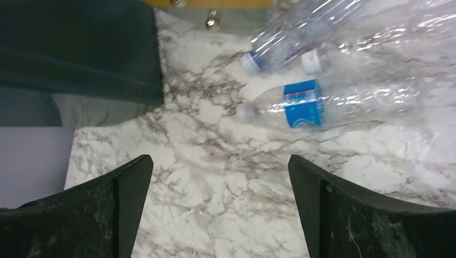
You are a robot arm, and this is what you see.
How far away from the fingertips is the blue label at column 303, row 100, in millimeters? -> The fingertips are 169mm from the blue label at column 303, row 100.
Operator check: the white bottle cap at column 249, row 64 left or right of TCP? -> From what I can see, right.
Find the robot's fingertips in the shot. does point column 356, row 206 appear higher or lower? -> Point column 356, row 206 is lower in the shot.
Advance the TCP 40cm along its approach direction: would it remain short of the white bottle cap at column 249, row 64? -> no
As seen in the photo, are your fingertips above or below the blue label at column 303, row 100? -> The fingertips appear below the blue label at column 303, row 100 in the photo.
